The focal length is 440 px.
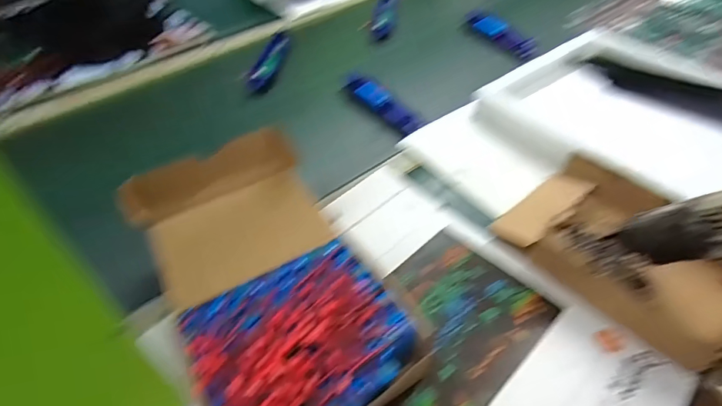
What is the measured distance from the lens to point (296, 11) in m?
0.83

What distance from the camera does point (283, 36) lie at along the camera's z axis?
0.76 m

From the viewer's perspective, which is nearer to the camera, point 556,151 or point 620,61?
point 556,151

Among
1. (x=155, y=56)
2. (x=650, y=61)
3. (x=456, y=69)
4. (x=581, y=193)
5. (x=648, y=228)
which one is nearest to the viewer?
(x=648, y=228)

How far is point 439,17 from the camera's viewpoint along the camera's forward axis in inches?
34.81

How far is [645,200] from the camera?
46.8 centimetres

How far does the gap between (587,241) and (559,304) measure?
0.314 feet

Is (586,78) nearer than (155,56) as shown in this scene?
Yes

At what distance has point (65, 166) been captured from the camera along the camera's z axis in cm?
49.3

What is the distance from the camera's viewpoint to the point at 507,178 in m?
0.54

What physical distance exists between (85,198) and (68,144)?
6.4 cm

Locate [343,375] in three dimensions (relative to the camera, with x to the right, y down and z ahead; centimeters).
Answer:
(-1.2, 12.3, 31.0)

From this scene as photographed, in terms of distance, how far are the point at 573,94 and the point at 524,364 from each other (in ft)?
1.40

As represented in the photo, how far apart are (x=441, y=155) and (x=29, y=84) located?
1.997ft

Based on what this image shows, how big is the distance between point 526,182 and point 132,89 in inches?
21.26

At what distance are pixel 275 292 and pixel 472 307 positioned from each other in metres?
0.19

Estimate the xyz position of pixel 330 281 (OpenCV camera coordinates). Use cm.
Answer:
(-2.6, 6.6, 36.9)

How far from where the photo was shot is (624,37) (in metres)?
0.65

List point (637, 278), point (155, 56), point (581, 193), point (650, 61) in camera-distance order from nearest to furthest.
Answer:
point (637, 278) < point (581, 193) < point (650, 61) < point (155, 56)

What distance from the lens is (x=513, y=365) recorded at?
0.38 m

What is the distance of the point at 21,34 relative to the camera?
2.175 feet

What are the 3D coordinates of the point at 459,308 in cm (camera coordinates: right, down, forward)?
(9.4, 10.1, 41.7)

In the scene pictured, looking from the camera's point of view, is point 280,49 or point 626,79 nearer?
point 626,79
